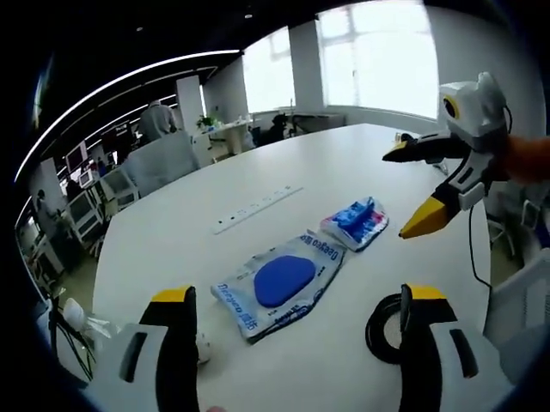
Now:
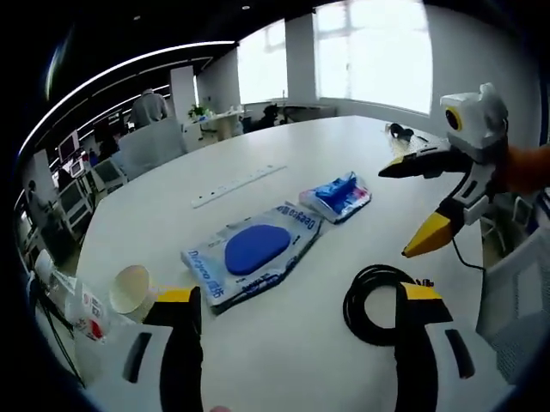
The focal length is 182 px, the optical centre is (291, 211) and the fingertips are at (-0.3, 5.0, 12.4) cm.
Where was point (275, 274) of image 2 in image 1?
[304, 305]
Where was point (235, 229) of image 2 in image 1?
[261, 260]
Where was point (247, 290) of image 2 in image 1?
[280, 322]
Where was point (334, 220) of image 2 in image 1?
[355, 248]
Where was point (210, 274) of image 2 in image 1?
[242, 307]
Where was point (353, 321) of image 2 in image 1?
[374, 344]
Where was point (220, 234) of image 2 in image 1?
[247, 266]
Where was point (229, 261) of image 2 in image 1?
[259, 293]
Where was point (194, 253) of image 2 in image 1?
[223, 286]
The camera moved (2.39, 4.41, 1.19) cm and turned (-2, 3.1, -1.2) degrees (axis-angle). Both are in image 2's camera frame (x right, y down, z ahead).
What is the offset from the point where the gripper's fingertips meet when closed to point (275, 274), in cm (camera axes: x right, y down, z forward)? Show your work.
Same point in image 1: (304, 305)
Lens distortion: too large to triangulate
Depth ≈ 23.1 cm
Right of the camera ≈ -2.2 cm
Down from the camera ≈ 8.4 cm
From the fingertips = (right, down, depth) − fingertips = (-2.2, 8.4, 23.1) − (-0.3, 5.0, 12.4) = (-1.9, 3.4, 10.7) cm
Between the fingers? no
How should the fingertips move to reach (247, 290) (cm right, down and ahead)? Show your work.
Same point in image 1: (280, 322)
Lens distortion: too large to triangulate
Depth ≈ 20.9 cm
Right of the camera ≈ -5.5 cm
Down from the camera ≈ 10.0 cm
From the fingertips = (right, down, depth) − fingertips = (-5.5, 10.0, 20.9) − (-0.3, 5.0, 12.4) = (-5.2, 5.0, 8.5) cm
Between the fingers? no
